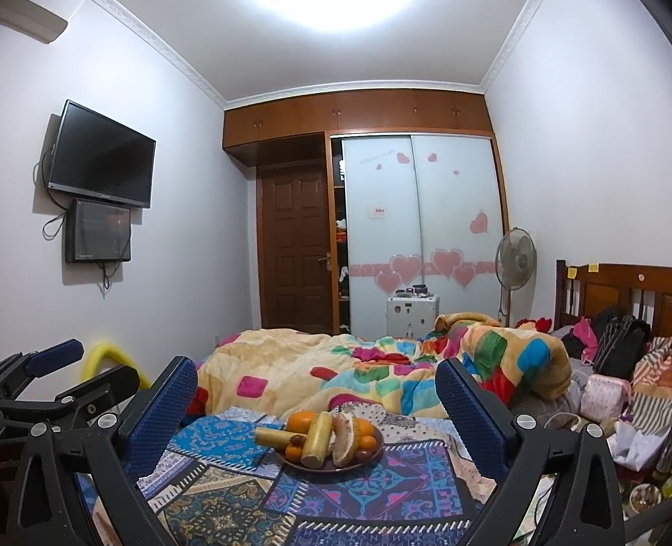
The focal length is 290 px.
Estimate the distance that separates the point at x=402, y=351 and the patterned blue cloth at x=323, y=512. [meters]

0.98

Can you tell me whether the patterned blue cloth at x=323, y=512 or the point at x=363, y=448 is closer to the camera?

patterned blue cloth at x=323, y=512

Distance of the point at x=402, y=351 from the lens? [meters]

1.21

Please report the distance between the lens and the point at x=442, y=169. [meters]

2.23

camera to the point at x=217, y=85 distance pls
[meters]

2.02

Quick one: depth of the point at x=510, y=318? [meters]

2.05

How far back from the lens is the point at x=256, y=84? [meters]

2.13

